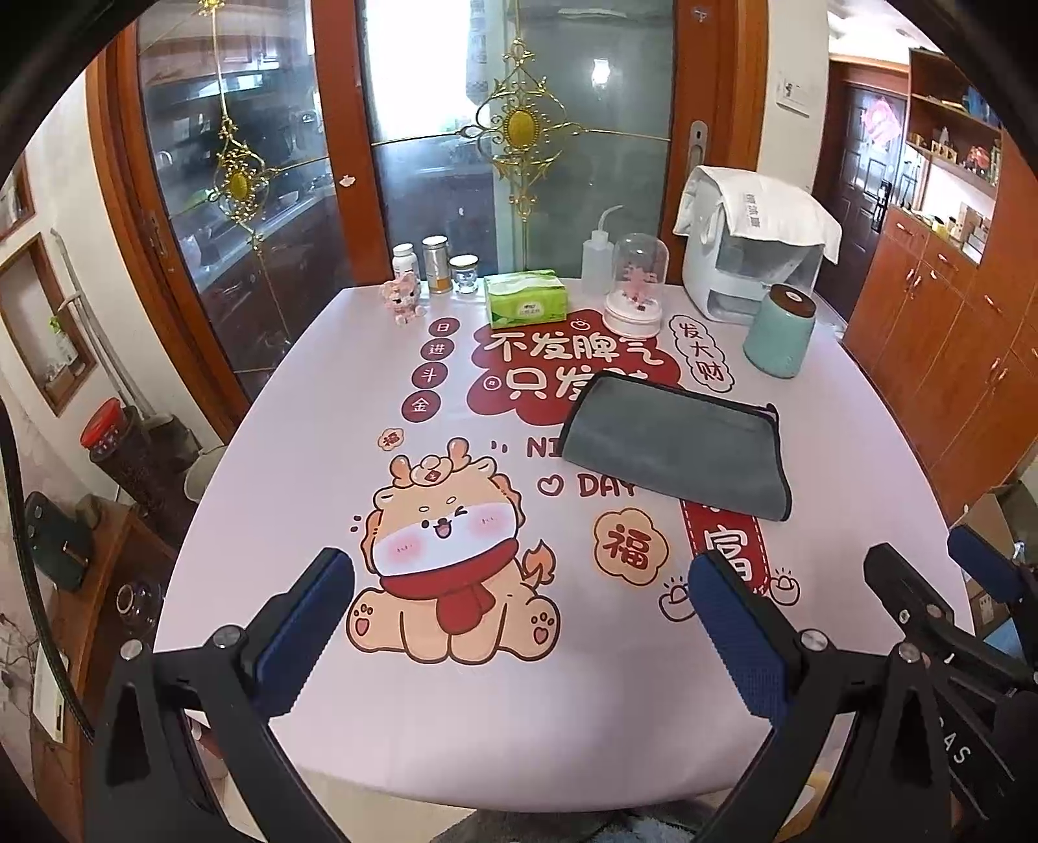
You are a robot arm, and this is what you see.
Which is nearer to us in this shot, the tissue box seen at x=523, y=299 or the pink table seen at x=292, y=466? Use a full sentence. Between the tissue box seen at x=523, y=299 and the pink table seen at x=292, y=466, the one more in the foreground is the pink table.
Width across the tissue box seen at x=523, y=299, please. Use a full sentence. To fit around the tissue box seen at x=523, y=299, the fingers should spread 13.6 cm.
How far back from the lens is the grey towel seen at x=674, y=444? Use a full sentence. The grey towel seen at x=674, y=444 is at a depth of 47.4 cm.
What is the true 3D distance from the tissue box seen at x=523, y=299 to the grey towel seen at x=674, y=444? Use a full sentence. The segment joining the tissue box seen at x=523, y=299 and the grey towel seen at x=674, y=444 has a length of 34.2 cm.
